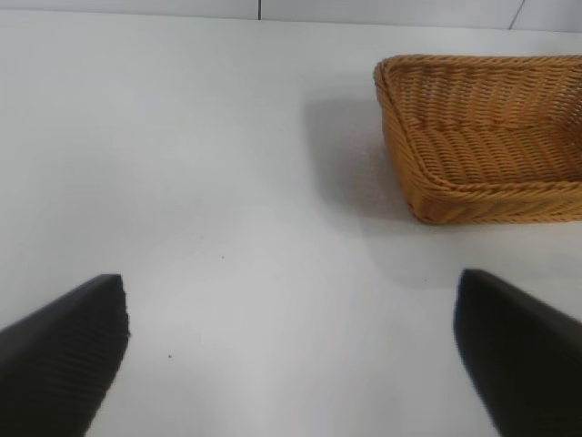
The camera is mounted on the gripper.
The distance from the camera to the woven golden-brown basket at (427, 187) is 38 centimeters.
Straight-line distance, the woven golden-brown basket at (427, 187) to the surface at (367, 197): 10 centimeters.
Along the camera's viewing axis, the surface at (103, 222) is 43 centimeters out.
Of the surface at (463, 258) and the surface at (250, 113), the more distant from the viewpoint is the surface at (250, 113).
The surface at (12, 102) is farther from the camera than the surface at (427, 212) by 9 centimeters.
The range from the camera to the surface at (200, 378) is 35 centimeters.
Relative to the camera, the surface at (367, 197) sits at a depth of 48 centimeters.
